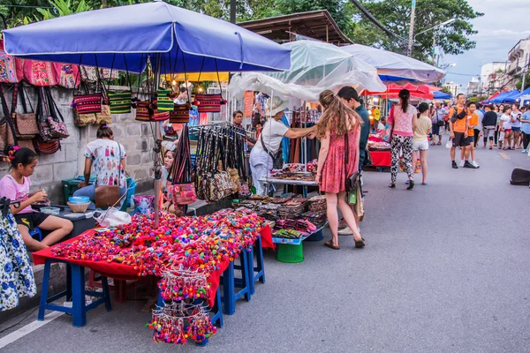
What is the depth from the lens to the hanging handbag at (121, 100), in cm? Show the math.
Edges: (108, 101), (131, 101)
True size across the line of sight ≈ 22.8 cm
Size in pixels = 131 - 108 = 23 px
Focal length ≈ 480 px
Distance from the camera = focal length * true size / size in pixels = 480 * 22.8 / 23 = 475.8 cm
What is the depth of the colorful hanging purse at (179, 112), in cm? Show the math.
Edges: (169, 113), (189, 113)
True size across the line of sight ≈ 22.0 cm
Size in pixels = 189 - 169 = 20 px
Distance from the camera = focal length * true size / size in pixels = 480 * 22.0 / 20 = 528.0 cm
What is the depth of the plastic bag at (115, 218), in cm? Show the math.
Edges: (97, 222), (130, 214)
True size across the line of sight ≈ 33.6 cm
Size in pixels = sqrt((130 - 97)^2 + (222 - 214)^2) = 34 px
Distance from the camera = focal length * true size / size in pixels = 480 * 33.6 / 34 = 474.4 cm
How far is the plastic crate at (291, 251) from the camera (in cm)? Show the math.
Edges: (276, 253), (303, 253)
True size across the line of sight ≈ 32.9 cm
Size in pixels = 303 - 276 = 27 px
Distance from the camera = focal length * true size / size in pixels = 480 * 32.9 / 27 = 584.9 cm
